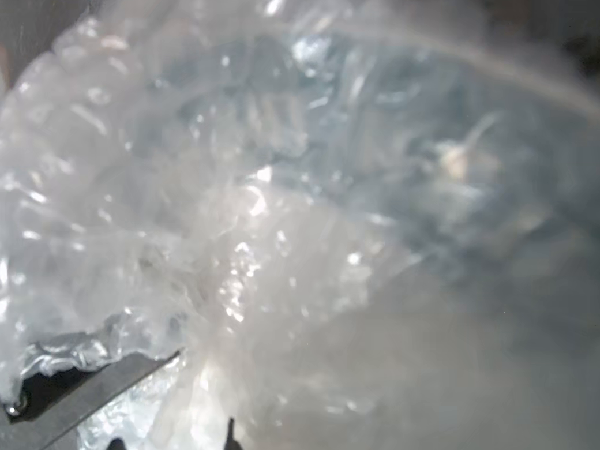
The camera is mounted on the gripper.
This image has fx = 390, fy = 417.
The depth of the spot at pixel column 573, row 319 is 6.9 cm.
Taking depth into account, the spot at pixel column 135, row 341 and the spot at pixel column 267, row 417 are 4.0 cm apart.
The distance between the lens and the spot at pixel column 267, row 417 is 10.4 cm.
From where the picture was taken, the spot at pixel column 134, row 342 is about 9.7 cm away.
